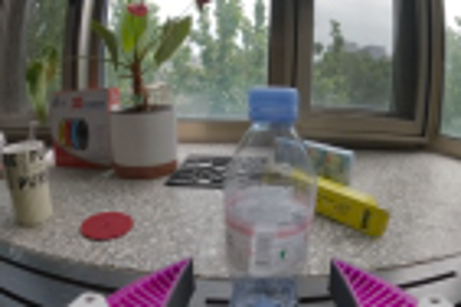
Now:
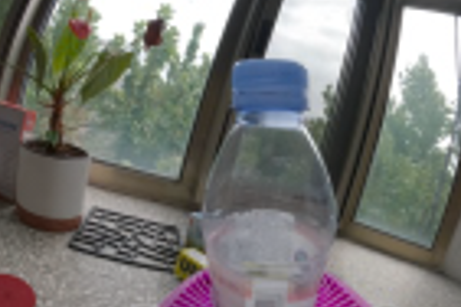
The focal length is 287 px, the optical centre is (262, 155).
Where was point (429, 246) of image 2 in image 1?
out of view
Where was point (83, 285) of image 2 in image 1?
[178, 207]
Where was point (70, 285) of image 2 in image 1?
[166, 209]
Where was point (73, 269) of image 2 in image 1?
[169, 198]
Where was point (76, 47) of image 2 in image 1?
[140, 26]
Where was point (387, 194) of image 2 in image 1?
out of view
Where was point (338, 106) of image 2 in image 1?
[398, 27]
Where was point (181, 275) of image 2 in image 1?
hidden
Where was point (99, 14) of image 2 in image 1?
out of view
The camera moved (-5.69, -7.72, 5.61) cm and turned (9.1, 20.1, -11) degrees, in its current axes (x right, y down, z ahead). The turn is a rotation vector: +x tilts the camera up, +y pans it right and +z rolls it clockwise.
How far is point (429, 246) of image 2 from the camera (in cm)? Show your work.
Match in image 1: out of view, so can't triangulate
Depth ≈ 94.4 cm
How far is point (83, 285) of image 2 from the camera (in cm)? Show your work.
Match in image 1: (178, 207)
Lens distortion: too large to triangulate
Depth ≈ 32.8 cm
